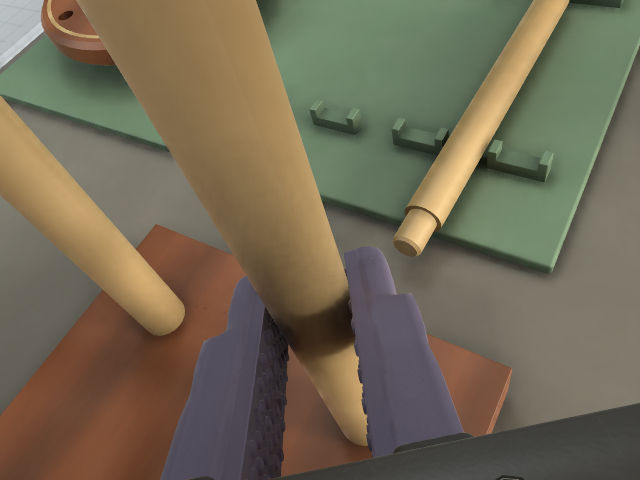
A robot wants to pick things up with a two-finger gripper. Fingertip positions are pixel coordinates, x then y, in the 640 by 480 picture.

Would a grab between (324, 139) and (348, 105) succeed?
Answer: Yes

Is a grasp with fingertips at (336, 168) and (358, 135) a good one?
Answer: No

